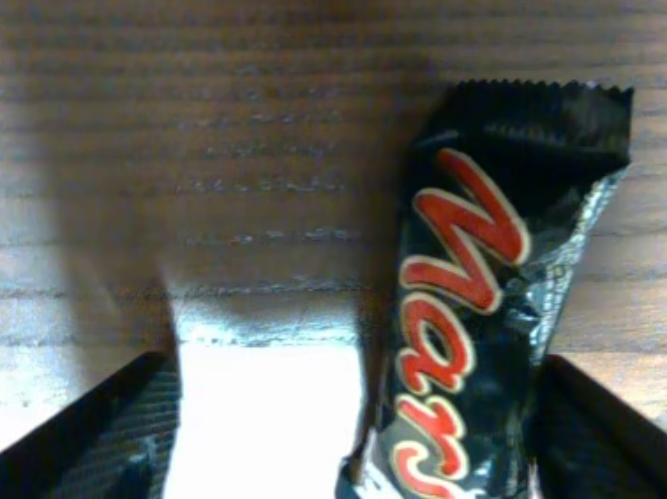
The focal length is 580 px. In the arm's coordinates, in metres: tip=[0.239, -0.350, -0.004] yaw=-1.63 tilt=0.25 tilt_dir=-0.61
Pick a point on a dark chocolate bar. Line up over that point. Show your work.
Dark chocolate bar: at (517, 161)
Spot straight below the gripper: (339, 370)
Offset right in the image ≈ 0.020 m
Offset up in the image ≈ 0.041 m
Image right, in the arm's axes = (cos(yaw), sin(yaw)) = (cos(-1.63), sin(-1.63)) = (-0.059, -0.998)
Image up, in the arm's axes = (-sin(yaw), cos(yaw)) = (0.998, -0.059)
Move = offset right × image right + offset up × image up = 0.020 × (-0.059, -0.998) + 0.041 × (0.998, -0.059) = (0.040, -0.022) m
Target = tip + move = (0.239, -0.350) + (0.040, -0.022) = (0.279, -0.372) m
Distance to move = √(0.040² + (-0.022)²) = 0.046 m
Already lined up (within 0.02 m)? 0.046 ≥ 0.02, so no
